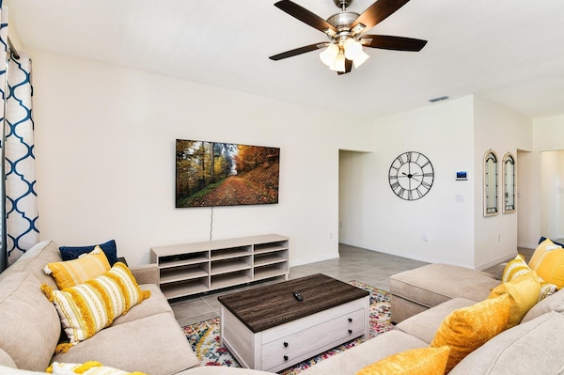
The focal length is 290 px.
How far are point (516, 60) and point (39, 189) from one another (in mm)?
5178

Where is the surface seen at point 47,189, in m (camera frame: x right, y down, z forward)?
(-2.40, 0.02, 3.06)

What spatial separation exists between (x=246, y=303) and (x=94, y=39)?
2.79 metres

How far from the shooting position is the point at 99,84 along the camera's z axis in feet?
10.8

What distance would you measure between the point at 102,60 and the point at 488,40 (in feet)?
12.9

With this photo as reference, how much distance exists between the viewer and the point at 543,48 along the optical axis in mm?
2818

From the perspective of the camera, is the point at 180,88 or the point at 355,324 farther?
the point at 180,88

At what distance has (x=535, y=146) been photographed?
232 inches

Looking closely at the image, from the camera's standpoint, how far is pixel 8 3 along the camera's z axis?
89.3 inches

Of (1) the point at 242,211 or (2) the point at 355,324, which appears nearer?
(2) the point at 355,324

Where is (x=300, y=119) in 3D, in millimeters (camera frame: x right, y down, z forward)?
(307, -1117, 4819)

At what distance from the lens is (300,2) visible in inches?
85.1

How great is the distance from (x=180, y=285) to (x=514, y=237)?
5893 mm

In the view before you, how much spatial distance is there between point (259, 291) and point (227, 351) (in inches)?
19.7

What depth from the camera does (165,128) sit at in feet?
12.0

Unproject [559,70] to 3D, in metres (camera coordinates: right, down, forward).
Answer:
(3.26, -1.38, 3.35)

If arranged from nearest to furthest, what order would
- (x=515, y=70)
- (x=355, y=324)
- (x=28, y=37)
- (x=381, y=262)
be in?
1. (x=355, y=324)
2. (x=28, y=37)
3. (x=515, y=70)
4. (x=381, y=262)

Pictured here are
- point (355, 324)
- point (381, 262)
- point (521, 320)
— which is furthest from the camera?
point (381, 262)

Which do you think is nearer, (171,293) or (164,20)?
(164,20)

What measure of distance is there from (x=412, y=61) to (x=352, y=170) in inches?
133

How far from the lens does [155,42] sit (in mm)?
2838

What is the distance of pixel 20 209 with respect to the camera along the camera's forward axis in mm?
2475

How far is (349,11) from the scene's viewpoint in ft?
7.02
